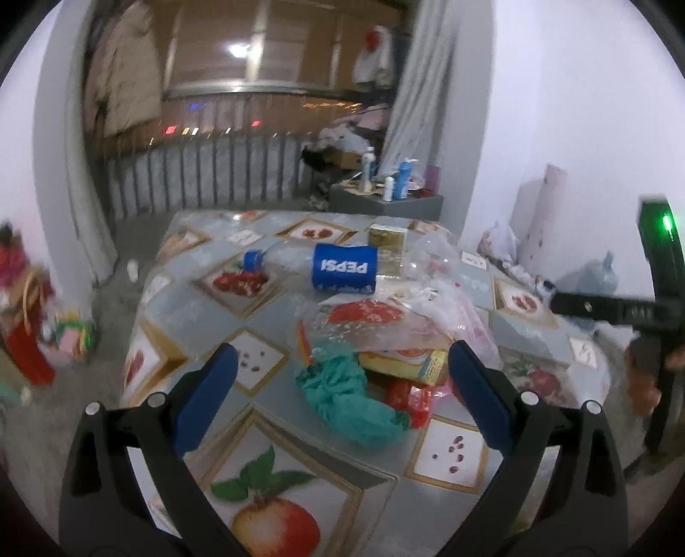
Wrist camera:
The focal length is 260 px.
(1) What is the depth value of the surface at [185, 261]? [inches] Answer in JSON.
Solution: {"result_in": 14.9}
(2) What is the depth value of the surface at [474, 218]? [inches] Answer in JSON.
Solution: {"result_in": 56.9}
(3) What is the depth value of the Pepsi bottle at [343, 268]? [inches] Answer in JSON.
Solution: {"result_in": 12.3}
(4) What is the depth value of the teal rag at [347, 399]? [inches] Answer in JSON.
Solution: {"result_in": 6.6}
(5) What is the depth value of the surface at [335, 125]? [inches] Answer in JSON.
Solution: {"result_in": 68.2}
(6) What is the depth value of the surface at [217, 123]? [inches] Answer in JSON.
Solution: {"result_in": 70.8}
